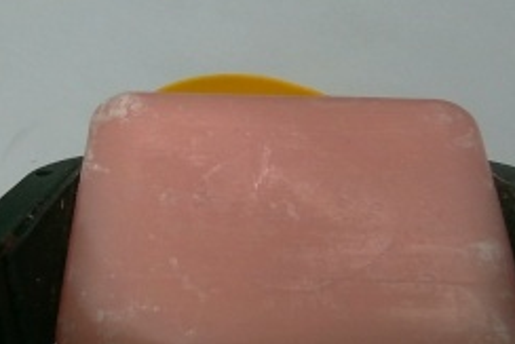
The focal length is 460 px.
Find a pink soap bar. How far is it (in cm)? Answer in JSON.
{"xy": [288, 260], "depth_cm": 7.2}
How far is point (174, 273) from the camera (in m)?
0.07
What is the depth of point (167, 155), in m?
0.08
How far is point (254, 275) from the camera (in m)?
0.07
